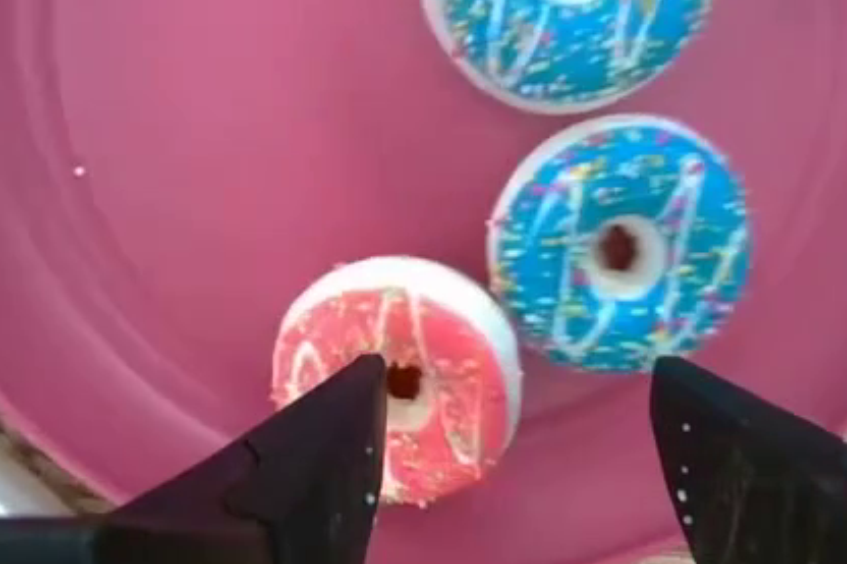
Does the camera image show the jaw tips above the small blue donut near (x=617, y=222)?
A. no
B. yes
A. no

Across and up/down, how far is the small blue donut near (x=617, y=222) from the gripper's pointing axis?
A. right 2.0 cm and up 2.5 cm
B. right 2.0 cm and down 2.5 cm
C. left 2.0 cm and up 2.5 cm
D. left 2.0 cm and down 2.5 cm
A. right 2.0 cm and up 2.5 cm

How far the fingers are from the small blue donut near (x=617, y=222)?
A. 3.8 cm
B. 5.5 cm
A. 3.8 cm

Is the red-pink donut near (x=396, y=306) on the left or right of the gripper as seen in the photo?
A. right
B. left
B. left

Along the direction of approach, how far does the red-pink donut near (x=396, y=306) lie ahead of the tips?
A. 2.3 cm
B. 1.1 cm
B. 1.1 cm

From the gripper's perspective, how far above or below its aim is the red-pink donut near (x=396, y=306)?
Up 1.3 cm.

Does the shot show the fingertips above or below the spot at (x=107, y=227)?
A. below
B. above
A. below

